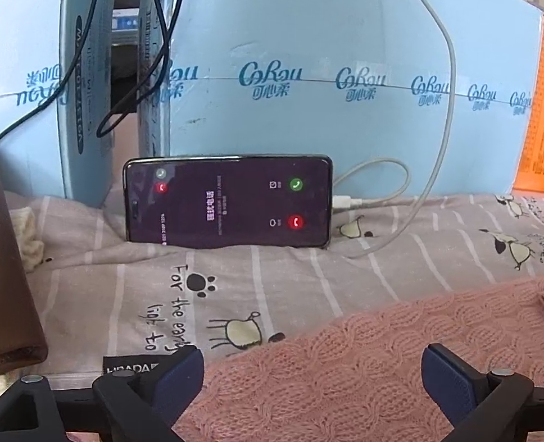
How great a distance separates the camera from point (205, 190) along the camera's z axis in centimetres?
31.9

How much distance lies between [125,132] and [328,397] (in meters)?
0.465

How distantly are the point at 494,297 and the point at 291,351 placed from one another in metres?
0.156

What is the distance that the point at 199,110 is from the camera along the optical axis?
0.314 m

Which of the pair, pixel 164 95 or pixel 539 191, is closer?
pixel 164 95

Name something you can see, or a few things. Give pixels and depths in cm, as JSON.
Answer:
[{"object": "pink knitted sweater", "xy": [368, 380], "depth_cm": 19.4}, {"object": "phone", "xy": [228, 201], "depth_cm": 32.2}]

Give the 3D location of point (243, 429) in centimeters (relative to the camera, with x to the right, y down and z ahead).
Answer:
(-1.4, 8.9, 16.4)

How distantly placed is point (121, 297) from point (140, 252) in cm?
4.5

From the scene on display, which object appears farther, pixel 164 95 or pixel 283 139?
pixel 283 139

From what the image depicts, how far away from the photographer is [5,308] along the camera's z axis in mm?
169

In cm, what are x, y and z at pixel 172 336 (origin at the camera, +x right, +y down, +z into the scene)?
(-5.8, 6.5, 23.0)

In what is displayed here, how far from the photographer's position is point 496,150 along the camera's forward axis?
0.476 m

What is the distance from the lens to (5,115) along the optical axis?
0.279m

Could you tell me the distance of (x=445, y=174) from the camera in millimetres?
453

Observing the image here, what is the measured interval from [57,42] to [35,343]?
21.9 centimetres

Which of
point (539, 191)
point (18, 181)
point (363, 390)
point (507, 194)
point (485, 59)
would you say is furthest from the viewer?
point (539, 191)

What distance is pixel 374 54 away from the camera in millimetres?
354

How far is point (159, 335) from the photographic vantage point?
22.9 cm
